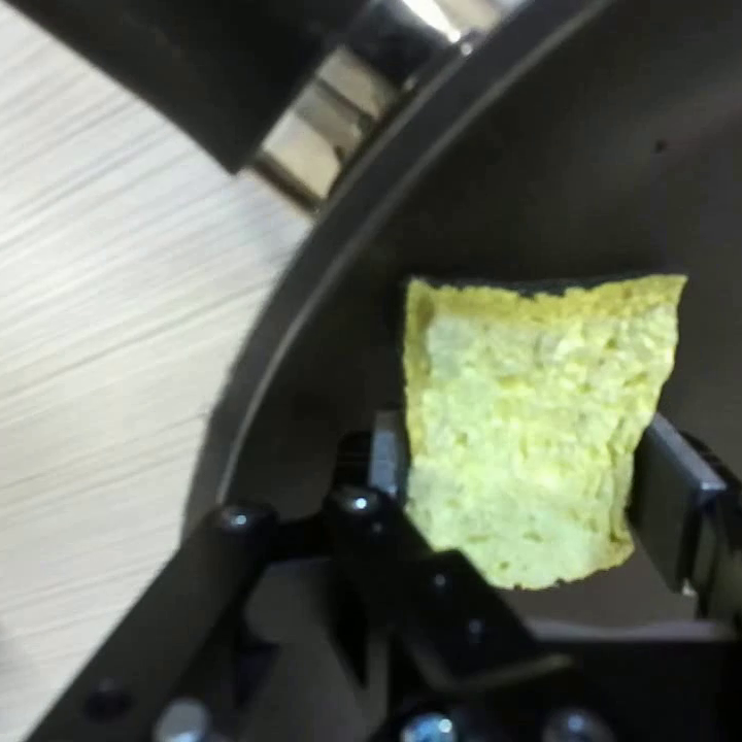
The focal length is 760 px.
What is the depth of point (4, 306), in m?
0.184
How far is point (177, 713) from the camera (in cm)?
8.4
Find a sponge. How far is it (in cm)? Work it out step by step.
Location: (537, 369)
Edges: (408, 435), (642, 431)
Size in pixels = sqrt((642 - 408)**2 + (435 - 431)**2) = 234 px
True size ~ 4.5 cm
Distance = focal length * true size / size in pixels = 760 * 4.5 / 234 = 14.6 cm
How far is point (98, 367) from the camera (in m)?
0.189
